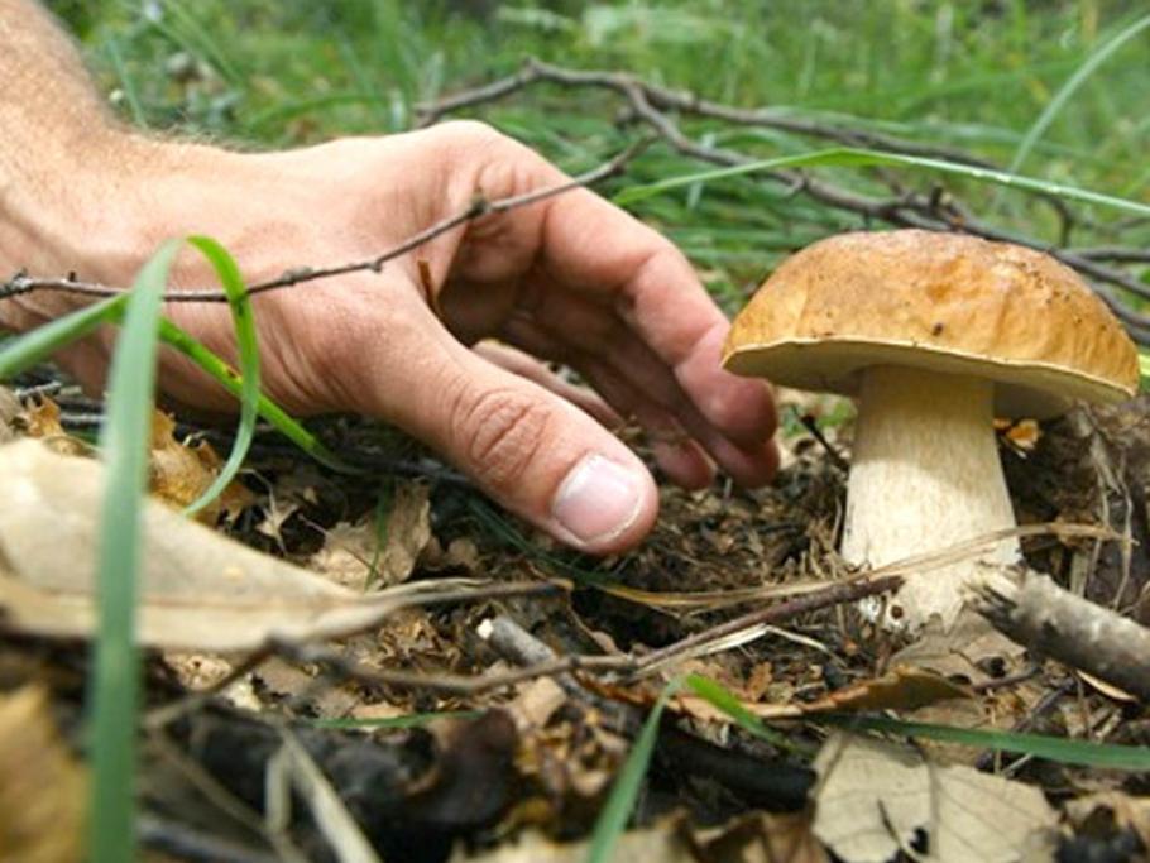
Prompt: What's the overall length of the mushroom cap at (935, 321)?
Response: approx. 9.0 centimeters

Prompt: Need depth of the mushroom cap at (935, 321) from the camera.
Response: approx. 40.7 centimeters

